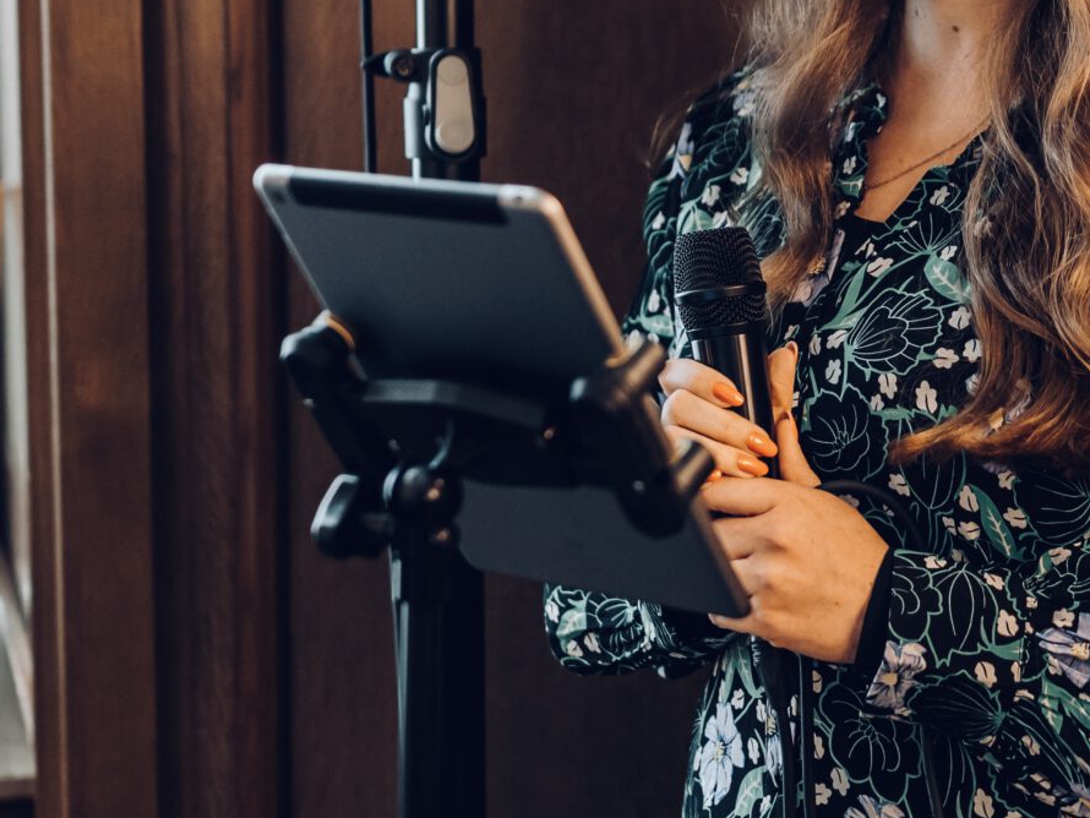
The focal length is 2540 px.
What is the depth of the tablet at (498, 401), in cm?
121.5
